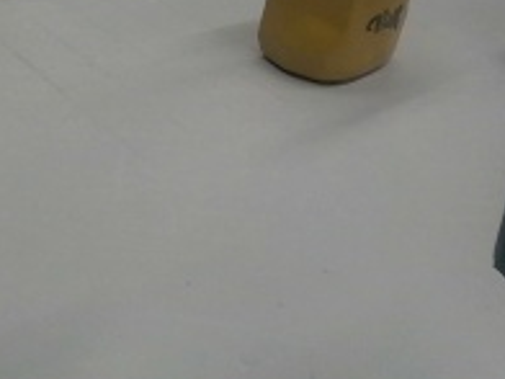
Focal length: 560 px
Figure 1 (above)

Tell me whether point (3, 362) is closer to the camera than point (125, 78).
yes
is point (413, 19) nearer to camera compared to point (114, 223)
no
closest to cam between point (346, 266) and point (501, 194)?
point (346, 266)
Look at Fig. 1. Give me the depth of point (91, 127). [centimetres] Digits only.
25.3
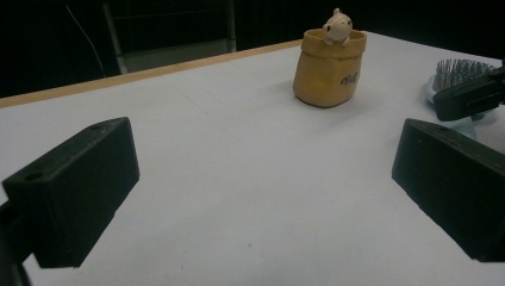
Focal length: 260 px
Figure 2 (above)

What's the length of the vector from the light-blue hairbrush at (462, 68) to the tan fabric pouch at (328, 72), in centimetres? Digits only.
17.1
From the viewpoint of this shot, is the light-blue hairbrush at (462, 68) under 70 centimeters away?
yes
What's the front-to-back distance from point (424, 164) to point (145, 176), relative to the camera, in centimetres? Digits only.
14.1
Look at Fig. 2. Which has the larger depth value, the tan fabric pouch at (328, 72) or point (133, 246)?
tan fabric pouch at (328, 72)
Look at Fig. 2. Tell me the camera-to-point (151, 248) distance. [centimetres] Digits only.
16.1
